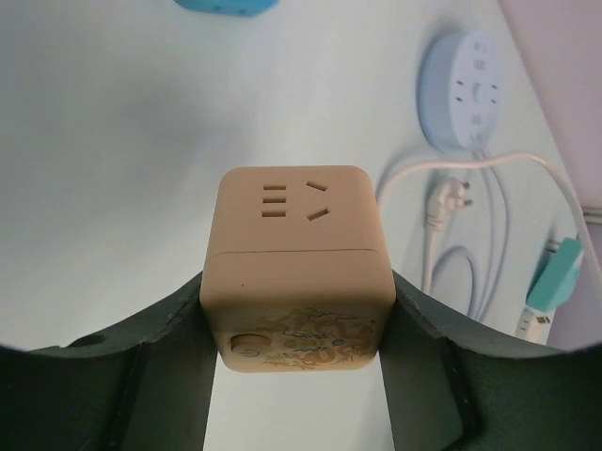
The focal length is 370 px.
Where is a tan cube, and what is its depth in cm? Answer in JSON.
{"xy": [295, 272], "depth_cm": 10.2}
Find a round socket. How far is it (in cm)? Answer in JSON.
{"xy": [474, 89], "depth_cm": 31.0}
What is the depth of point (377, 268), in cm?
10.5
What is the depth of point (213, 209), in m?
0.19
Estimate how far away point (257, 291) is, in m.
0.10
